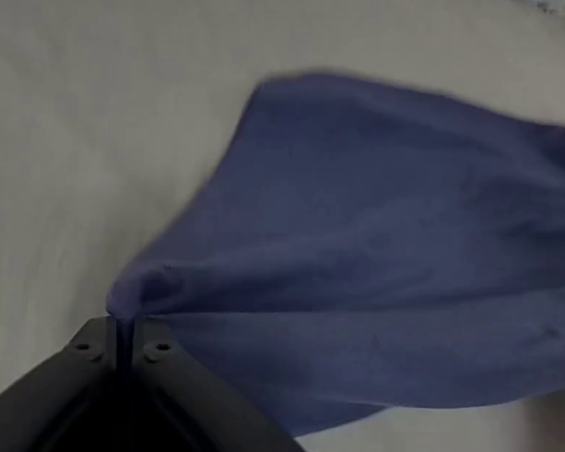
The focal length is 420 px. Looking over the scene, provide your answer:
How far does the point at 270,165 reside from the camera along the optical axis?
1.074 ft

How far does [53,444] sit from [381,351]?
22.3cm

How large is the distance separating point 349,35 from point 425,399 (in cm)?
44.1

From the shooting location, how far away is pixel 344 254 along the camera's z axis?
292mm

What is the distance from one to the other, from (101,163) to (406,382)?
26.5cm

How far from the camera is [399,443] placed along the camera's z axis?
0.796ft

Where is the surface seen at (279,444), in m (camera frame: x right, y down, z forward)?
(0.002, 0.039, 0.070)

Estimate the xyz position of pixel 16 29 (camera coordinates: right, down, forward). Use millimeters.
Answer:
(-286, -217, 352)

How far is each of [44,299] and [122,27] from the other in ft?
1.081

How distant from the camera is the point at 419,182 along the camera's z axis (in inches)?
14.34

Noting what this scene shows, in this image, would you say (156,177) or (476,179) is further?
(476,179)

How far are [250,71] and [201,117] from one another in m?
0.094

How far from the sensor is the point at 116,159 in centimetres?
29.4

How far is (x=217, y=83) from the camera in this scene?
1.246 feet

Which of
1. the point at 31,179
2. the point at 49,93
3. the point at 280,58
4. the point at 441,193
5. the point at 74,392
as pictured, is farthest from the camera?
the point at 280,58

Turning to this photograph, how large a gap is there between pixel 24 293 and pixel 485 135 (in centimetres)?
45.9

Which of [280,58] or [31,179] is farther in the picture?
[280,58]

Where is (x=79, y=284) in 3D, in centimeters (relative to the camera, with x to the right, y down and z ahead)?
(-12.1, 4.0, 23.4)

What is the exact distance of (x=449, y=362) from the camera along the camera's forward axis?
0.266m

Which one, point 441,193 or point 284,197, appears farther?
point 441,193

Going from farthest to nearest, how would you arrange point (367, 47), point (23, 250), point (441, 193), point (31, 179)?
point (367, 47) → point (441, 193) → point (31, 179) → point (23, 250)

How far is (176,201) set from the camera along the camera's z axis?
0.290 m

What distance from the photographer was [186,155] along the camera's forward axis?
31.6 cm
